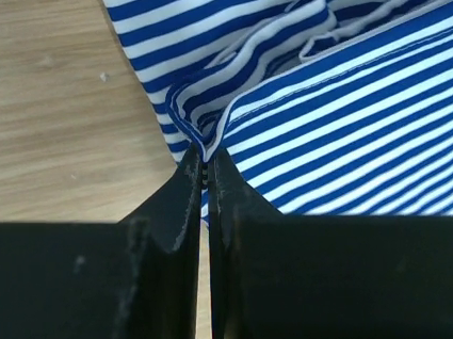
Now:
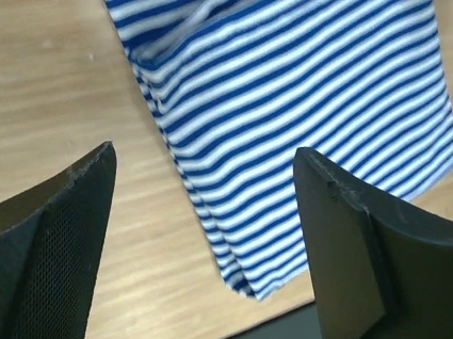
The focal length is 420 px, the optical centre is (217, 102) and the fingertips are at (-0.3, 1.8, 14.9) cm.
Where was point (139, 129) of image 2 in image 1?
[153, 161]
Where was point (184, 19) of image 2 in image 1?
[219, 55]
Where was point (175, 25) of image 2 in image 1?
[207, 61]
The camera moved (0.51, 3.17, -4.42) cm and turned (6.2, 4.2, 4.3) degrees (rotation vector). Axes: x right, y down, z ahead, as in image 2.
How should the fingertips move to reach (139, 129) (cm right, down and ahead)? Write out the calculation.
In image 1: (153, 161)
Lens distortion: small
Without the rotation = (153, 161) rotated by (-6.2, -4.2, -4.3) degrees = (126, 215)
Parallax in y = 215 - 129 = 86 px
Pixels from centre = 215 - 102 = 113 px
Depth = (focal length * move down - pixels from centre * move ahead) / parallax = (420 * 3.17 - 113 * (-4.42)) / 86 = (1331.4 - (-499.46)) / 86 = 1830.86 / 86 = 21.3 cm
Right of the camera = (x - centre x) * depth / focal length = (139 - 217) * 21.3 / 420 = -4.0 cm
Down from the camera = (y - centre y) * depth / focal length = (129 - 102) * 21.3 / 420 = 1.4 cm
Offset = (right, down, depth) - fingertips = (-4.0, 1.4, 21.3) - (-0.3, 1.8, 14.9) = (-3.7, -0.4, 6.4) cm
Between the fingers? no
